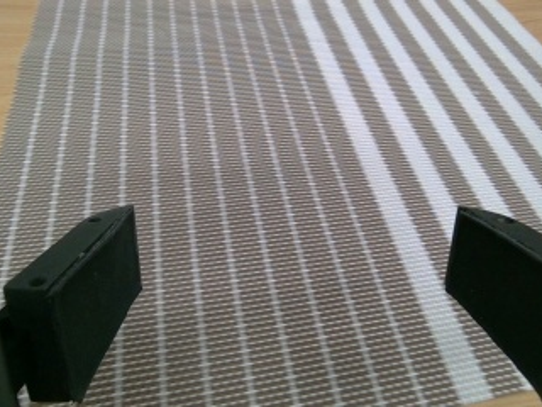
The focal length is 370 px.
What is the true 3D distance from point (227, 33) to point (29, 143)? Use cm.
That's roughly 12.0 cm.

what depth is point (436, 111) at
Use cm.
18.9 cm, roughly.

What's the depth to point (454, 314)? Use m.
Roughly 0.130 m.

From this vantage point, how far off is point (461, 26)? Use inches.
About 9.4 in from the camera.

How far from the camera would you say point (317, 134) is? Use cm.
17.1 cm or so.

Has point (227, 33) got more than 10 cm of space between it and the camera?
yep

